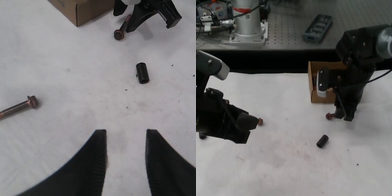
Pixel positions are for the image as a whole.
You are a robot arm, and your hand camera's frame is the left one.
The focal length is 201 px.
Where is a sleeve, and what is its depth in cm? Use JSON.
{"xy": [143, 73], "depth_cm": 33.9}
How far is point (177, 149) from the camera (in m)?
0.302
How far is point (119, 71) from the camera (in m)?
0.351
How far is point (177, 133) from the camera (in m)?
0.314
